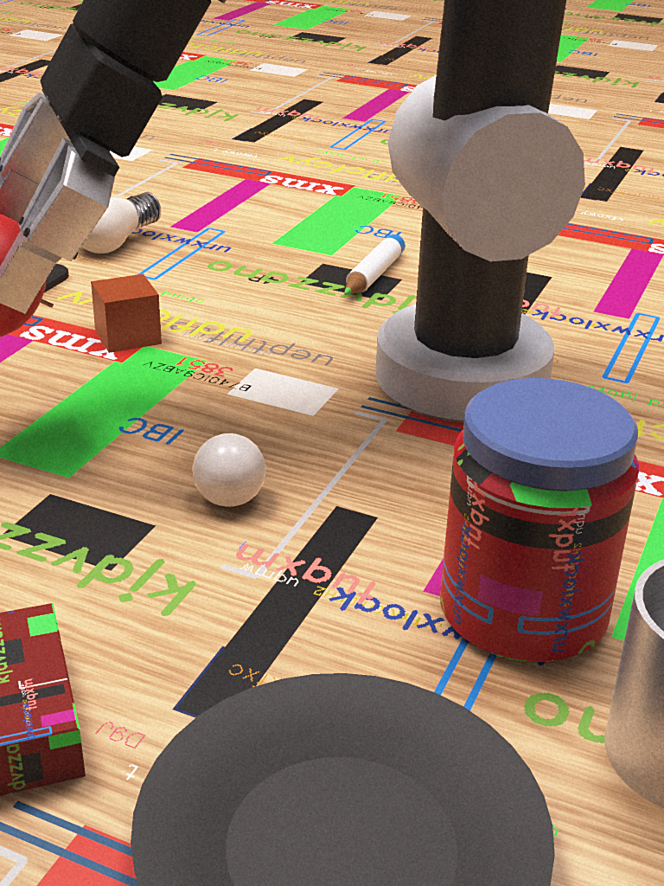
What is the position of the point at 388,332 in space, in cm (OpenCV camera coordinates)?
(3.6, -7.1, 74.9)

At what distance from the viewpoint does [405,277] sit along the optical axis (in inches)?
35.87

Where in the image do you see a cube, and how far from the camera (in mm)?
[126,312], 780 mm

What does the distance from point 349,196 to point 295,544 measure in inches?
20.91

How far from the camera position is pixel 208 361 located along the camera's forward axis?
78.3 cm

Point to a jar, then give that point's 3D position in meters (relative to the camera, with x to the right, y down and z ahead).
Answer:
(538, 517), at (0.087, 0.032, 0.490)

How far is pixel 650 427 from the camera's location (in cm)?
72.4

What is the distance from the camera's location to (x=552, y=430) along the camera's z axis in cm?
50.0

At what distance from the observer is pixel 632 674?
1.505ft

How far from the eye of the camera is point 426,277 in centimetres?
71.3

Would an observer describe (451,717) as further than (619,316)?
No

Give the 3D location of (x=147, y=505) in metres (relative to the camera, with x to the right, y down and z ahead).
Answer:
(-0.101, 0.034, 0.638)

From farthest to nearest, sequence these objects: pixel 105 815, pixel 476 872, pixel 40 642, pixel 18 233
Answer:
pixel 18 233 → pixel 40 642 → pixel 105 815 → pixel 476 872

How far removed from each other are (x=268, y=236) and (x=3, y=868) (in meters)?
0.638

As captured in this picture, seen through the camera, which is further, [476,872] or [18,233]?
[18,233]

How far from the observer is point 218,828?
1.464ft

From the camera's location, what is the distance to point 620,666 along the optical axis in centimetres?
47.5

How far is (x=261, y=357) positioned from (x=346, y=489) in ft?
0.547

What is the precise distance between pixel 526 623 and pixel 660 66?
119.1 centimetres
